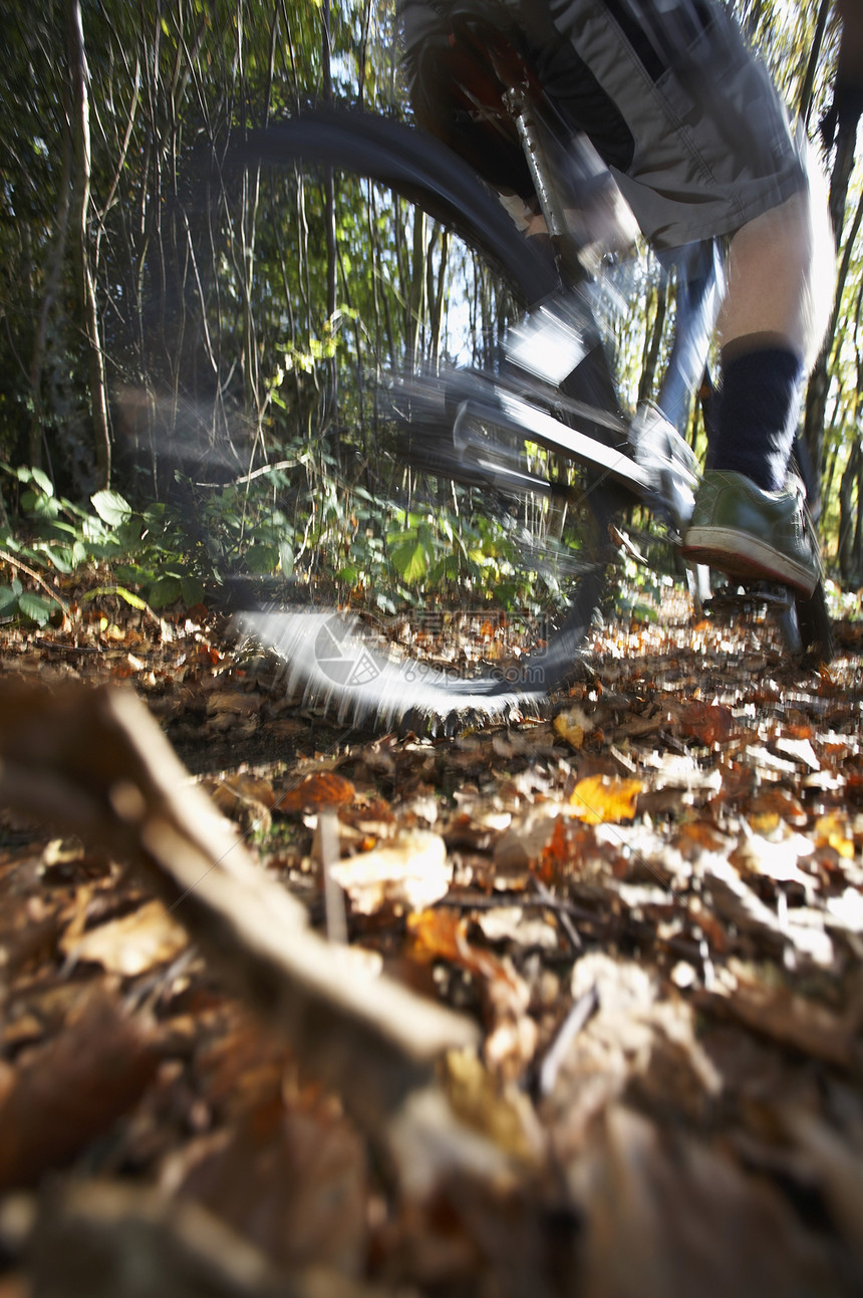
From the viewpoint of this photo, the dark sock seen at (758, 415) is thirty-eight inches away.
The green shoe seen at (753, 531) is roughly five inches across.
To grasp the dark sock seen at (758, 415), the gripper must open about four inches.
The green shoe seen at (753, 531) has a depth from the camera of thirty-eight inches.
